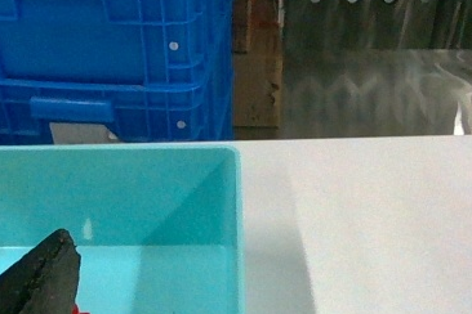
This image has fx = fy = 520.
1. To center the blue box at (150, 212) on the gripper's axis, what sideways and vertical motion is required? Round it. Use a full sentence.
The in-plane displacement from the gripper axis to the blue box at (150, 212) amounts to 4 in to the left and 9 in down.
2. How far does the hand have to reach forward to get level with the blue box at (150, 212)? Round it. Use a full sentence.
Ignoring sideways offset, the blue box at (150, 212) is ahead of the fingertips along the gripper's pointing direction by 10 in.
